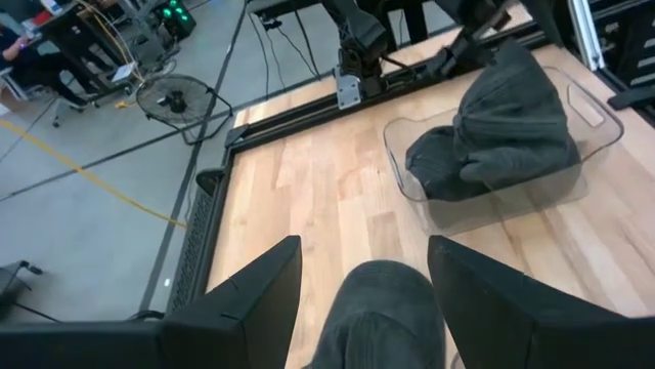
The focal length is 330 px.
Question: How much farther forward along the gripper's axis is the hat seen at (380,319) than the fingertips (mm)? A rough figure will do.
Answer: 219 mm forward.

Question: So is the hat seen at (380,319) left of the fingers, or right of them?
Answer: Right for the hat seen at (380,319).

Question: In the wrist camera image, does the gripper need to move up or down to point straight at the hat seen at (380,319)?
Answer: Go down to aim at the hat seen at (380,319).

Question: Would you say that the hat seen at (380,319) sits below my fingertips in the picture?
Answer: Yes.

